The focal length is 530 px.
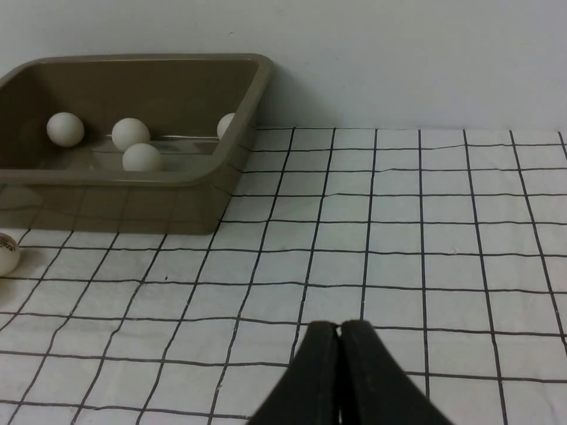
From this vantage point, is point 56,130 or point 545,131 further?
point 56,130

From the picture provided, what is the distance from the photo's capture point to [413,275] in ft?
1.42

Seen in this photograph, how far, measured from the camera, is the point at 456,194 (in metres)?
0.50

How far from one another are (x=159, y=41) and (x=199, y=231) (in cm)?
23.9

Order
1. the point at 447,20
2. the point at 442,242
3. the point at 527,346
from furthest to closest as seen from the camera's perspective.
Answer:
the point at 447,20 > the point at 442,242 > the point at 527,346

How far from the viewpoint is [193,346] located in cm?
41.0

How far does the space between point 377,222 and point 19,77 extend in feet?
1.41

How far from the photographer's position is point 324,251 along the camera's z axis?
1.538 feet

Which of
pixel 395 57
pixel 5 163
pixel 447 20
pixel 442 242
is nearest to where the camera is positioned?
pixel 442 242

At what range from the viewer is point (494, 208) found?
0.48m

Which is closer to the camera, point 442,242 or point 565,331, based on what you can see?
point 565,331

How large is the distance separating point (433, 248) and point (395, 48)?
221 mm

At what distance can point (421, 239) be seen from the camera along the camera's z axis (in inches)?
18.26

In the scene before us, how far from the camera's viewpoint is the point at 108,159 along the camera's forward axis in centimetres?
63.2

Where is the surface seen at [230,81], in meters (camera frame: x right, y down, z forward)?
(-0.058, -0.143, 0.591)

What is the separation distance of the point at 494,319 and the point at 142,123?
0.43m

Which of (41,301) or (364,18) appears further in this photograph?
(364,18)

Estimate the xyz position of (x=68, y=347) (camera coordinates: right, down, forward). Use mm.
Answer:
(-165, 105, 428)

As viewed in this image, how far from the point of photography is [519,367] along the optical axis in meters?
0.35

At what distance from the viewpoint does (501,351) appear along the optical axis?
0.37 metres

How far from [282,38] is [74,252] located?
0.30 metres

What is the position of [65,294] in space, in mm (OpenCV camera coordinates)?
(-187, 71, 476)

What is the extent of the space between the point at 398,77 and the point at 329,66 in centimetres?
7.4
